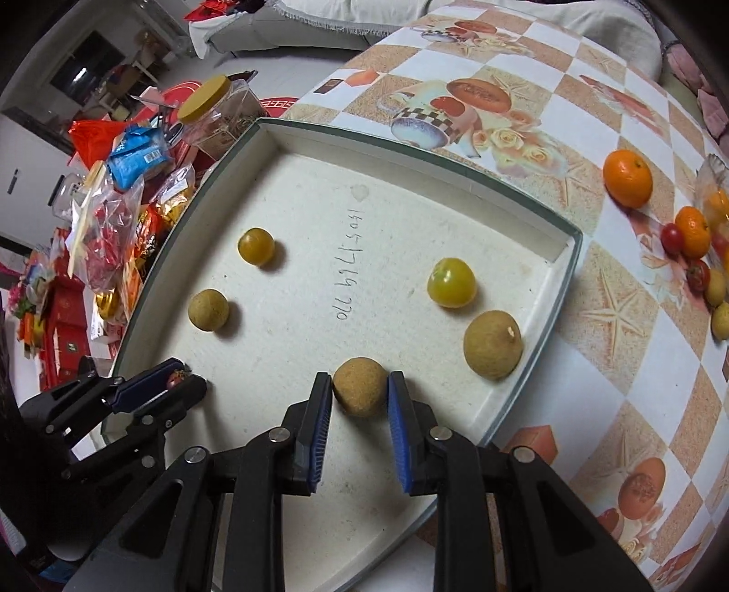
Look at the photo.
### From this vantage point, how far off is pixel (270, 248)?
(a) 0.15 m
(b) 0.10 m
a

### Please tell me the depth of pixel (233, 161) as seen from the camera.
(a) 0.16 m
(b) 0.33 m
a

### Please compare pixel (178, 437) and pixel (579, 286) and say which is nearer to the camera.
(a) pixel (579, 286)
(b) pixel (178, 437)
a

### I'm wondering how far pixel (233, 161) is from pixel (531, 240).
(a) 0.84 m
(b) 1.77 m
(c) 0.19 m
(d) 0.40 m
c

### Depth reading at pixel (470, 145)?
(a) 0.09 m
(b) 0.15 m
b

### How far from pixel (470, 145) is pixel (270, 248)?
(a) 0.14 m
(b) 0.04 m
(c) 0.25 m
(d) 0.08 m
a

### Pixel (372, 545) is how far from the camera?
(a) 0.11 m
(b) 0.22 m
a

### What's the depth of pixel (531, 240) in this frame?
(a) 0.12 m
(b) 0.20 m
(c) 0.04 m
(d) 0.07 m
a

